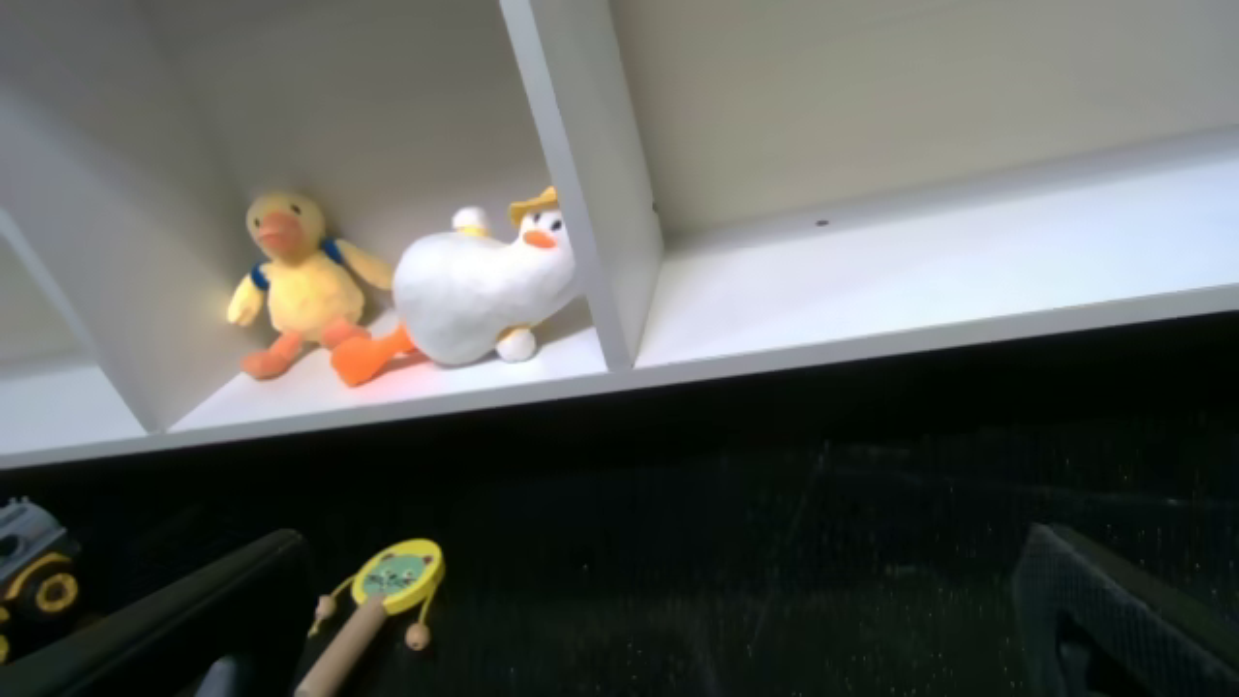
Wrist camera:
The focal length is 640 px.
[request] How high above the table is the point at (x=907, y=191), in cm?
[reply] 8.6 centimeters
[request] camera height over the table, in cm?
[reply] 24.2 centimeters
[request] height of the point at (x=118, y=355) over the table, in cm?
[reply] 14.2 centimeters
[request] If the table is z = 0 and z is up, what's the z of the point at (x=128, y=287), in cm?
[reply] 17.4 centimeters
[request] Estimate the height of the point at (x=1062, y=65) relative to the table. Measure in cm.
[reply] 14.5 centimeters
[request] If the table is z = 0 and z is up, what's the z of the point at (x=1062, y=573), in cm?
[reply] 16.7 centimeters
